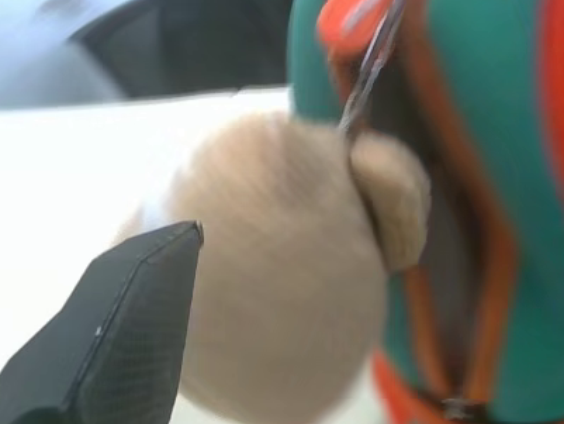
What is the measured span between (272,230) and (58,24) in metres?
0.904

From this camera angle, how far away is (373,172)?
0.117 m

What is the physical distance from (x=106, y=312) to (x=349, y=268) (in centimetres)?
6.3

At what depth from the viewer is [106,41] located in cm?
91.3

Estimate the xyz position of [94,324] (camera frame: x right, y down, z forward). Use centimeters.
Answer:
(-2.2, 1.3, 6.8)

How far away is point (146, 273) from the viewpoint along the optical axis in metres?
0.079

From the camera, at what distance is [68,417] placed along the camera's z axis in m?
0.059

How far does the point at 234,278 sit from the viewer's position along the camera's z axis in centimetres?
11.8

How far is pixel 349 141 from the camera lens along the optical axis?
12.4cm

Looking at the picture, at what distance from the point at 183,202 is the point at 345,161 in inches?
1.40

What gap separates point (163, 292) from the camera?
0.276 ft

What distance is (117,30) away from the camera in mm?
920

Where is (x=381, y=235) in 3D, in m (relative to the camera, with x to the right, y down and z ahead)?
(0.022, 0.005, 0.122)

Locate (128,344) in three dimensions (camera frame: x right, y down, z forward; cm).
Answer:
(-1.9, 1.6, 7.1)

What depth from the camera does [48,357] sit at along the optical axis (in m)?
0.065
